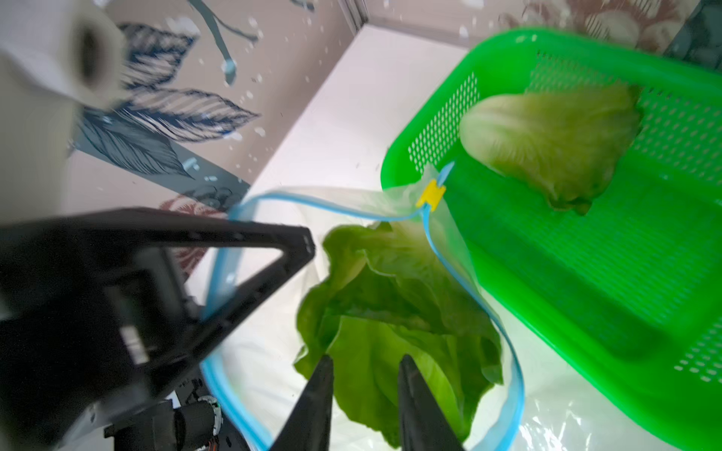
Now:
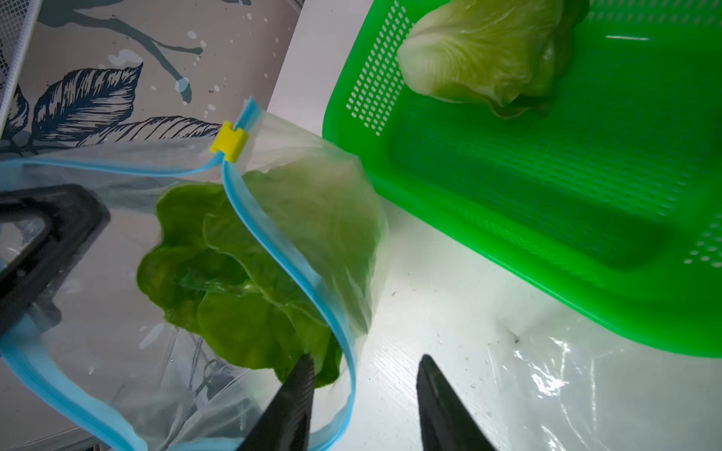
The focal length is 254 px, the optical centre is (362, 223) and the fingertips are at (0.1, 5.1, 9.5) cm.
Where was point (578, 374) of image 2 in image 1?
[576, 444]
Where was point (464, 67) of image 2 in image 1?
[530, 157]
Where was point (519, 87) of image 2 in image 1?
[576, 190]
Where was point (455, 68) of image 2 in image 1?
[521, 154]
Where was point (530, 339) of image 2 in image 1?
[535, 403]
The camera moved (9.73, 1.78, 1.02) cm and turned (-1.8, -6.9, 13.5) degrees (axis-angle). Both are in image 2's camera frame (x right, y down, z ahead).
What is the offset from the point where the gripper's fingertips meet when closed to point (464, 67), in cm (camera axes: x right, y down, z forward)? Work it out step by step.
In image 1: (530, 157)
Lens distortion: small
Without the rotation = (530, 157) rotated by (1.8, 6.9, -13.5) degrees = (556, 97)
Disparity in x = 556 - 464 = 92 px
Pixels from centre = 556 - 362 = 194 px
Depth = (focal length * move right - pixels from centre * move ahead) / disparity = (254 * 9.73 - 194 * 1.02) / 92 = (2471.42 - 197.88) / 92 = 2273.54 / 92 = 24.7 cm
Right of the camera ≈ 10.0 cm
Down from the camera ≈ -14.1 cm
Offset = (right, down, depth) - fingertips = (10.0, -14.1, 24.7) - (0.1, 5.1, 9.5) = (9.9, -19.2, 15.2) cm
Between the fingers? no
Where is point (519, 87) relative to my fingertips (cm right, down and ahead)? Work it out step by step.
In image 1: (576, 190)
Lens distortion: small
Without the rotation = (576, 190) rotated by (1.8, 6.9, -13.5) degrees = (619, 118)
Disparity in x = 619 - 519 = 100 px
Pixels from centre = 619 - 362 = 257 px
Depth = (focal length * move right - pixels from centre * move ahead) / disparity = (254 * 9.73 - 257 * 1.02) / 100 = (2471.42 - 262.14) / 100 = 2209.28 / 100 = 22.1 cm
Right of the camera ≈ 13.7 cm
Down from the camera ≈ -11.1 cm
Offset = (right, down, depth) - fingertips = (13.7, -11.1, 22.1) - (0.1, 5.1, 9.5) = (13.6, -16.2, 12.6) cm
Between the fingers? no
